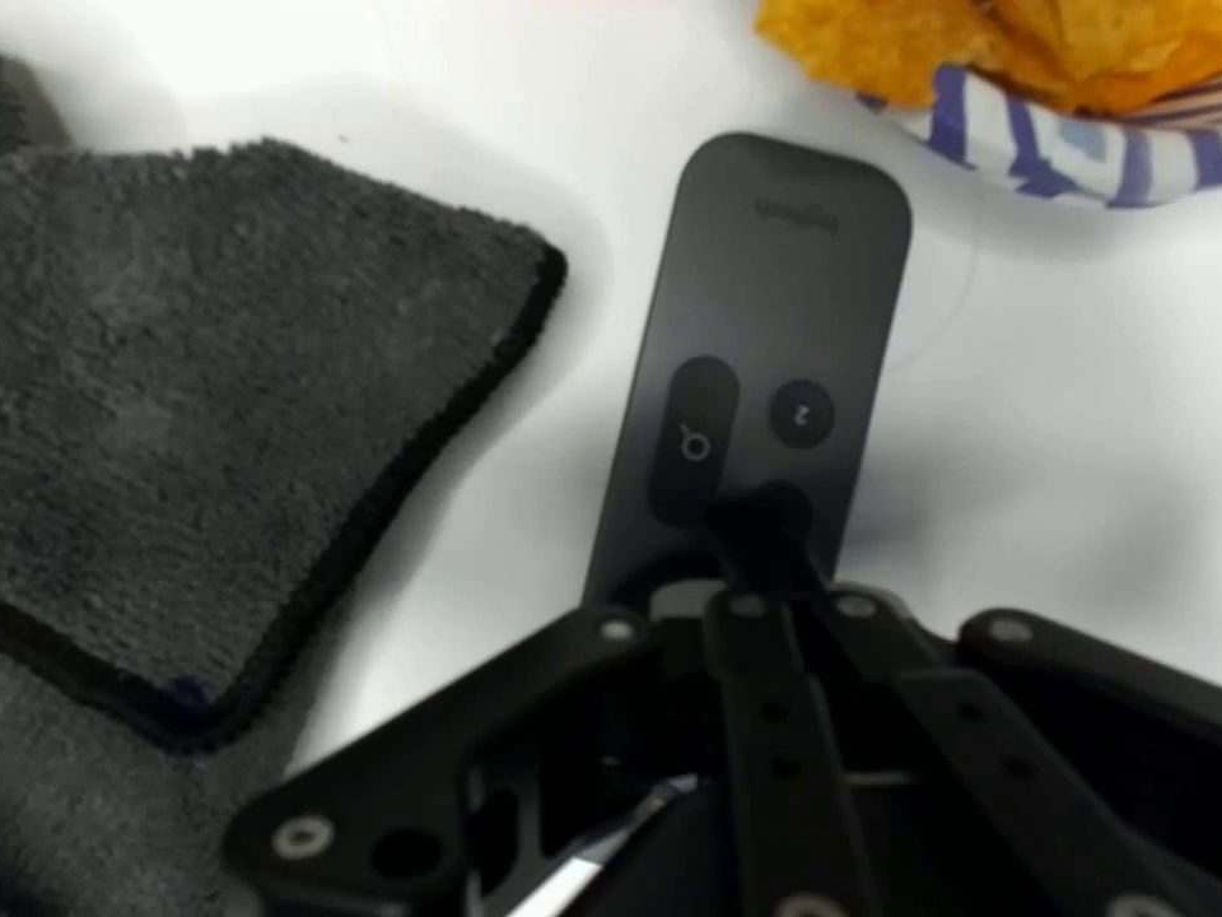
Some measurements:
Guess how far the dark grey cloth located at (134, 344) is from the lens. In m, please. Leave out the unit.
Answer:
0.136
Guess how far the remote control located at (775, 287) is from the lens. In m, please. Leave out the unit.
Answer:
0.181
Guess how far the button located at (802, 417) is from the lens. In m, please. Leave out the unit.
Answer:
0.182
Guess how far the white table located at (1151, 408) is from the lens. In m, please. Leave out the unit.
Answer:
0.189
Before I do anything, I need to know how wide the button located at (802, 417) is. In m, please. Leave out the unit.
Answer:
0.014
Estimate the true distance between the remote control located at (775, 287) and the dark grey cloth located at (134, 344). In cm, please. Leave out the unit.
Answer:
11.4
